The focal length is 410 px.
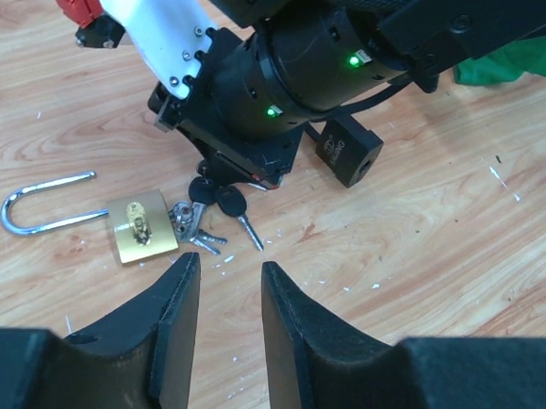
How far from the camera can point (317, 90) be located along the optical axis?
0.631 feet

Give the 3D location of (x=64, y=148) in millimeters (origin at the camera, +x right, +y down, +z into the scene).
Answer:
(-185, -50, 345)

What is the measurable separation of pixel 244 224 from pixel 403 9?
9.12 inches

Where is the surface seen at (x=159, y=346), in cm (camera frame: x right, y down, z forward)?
(-2.0, 2.5, 7.0)

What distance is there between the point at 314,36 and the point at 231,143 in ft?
0.288

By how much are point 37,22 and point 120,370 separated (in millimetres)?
473

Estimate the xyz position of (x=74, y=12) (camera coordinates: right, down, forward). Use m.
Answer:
(-0.105, -0.101, 0.206)

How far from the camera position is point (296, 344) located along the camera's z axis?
0.073 meters

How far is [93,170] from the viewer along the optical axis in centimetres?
34.2

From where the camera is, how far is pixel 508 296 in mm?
374

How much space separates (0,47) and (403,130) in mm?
414

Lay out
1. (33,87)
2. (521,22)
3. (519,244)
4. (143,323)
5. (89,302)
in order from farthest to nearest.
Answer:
(519,244) → (33,87) → (89,302) → (521,22) → (143,323)

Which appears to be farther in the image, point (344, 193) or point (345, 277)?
point (344, 193)

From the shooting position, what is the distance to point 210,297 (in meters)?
0.315

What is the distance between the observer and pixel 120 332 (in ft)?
0.246

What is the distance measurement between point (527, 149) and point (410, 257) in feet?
0.673

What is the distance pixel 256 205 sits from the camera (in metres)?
0.360

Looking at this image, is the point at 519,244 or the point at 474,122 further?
the point at 474,122

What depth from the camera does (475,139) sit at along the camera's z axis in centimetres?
45.4

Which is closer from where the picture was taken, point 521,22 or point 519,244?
point 521,22

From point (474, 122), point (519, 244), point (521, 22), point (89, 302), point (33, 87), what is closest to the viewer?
point (521, 22)

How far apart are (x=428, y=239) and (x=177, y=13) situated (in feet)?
0.934

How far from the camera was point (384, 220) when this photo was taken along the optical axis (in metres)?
0.383
